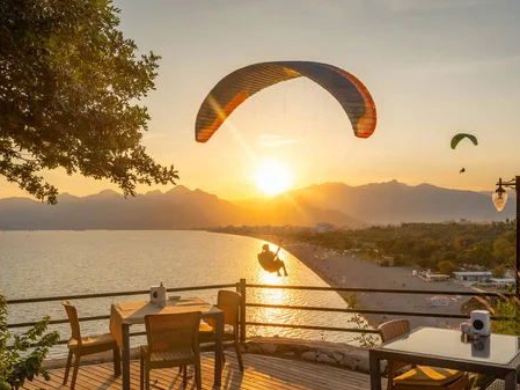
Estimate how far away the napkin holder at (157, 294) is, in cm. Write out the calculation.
Endpoints: (161, 281), (161, 307)
Physical span ≈ 29.7 cm
Apparent span = 307 − 281 = 26 px
Focal length ≈ 470 px
Depth = focal length × physical span ÷ apparent span = 470 × 29.7 ÷ 26 = 536.9 cm
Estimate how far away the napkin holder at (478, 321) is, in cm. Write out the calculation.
Endpoints: (479, 309), (479, 336)
Physical span ≈ 19.2 cm
Apparent span = 336 − 309 = 27 px
Depth = focal length × physical span ÷ apparent span = 470 × 19.2 ÷ 27 = 334.2 cm
